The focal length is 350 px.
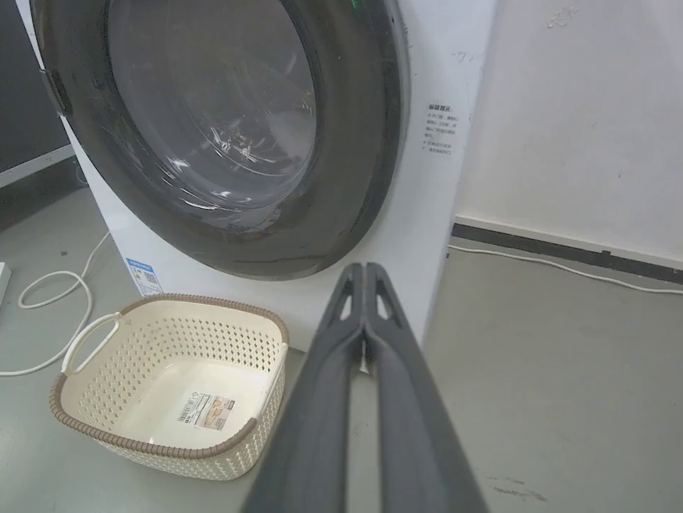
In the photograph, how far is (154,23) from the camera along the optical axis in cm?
41.4

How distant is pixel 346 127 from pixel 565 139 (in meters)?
0.67

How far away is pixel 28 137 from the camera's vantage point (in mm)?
1024

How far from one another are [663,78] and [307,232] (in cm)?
77.1

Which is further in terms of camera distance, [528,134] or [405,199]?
[528,134]

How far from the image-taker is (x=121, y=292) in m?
0.84

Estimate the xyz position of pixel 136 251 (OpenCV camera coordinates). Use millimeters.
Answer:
(-394, -9, 677)

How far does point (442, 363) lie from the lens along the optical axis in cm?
68.0

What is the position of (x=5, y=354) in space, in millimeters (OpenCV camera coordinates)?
(-684, 199, 700)

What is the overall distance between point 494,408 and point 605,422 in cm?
19.0

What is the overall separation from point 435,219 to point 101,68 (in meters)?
0.47

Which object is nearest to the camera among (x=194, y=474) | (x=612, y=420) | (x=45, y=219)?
(x=194, y=474)

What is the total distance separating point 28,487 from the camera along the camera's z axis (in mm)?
509

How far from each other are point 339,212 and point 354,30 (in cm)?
17.2

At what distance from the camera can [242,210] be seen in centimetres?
49.5

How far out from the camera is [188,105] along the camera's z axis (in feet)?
1.58

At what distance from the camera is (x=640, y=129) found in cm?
68.6

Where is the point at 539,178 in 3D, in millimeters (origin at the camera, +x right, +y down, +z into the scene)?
(480, -190, 820)

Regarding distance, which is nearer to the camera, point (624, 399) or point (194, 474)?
point (194, 474)

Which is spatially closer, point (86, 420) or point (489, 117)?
point (86, 420)

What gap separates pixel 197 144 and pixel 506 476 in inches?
27.12

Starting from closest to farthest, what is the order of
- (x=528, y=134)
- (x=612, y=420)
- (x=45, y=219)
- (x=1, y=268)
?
(x=612, y=420) < (x=528, y=134) < (x=1, y=268) < (x=45, y=219)

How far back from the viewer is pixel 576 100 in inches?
27.60
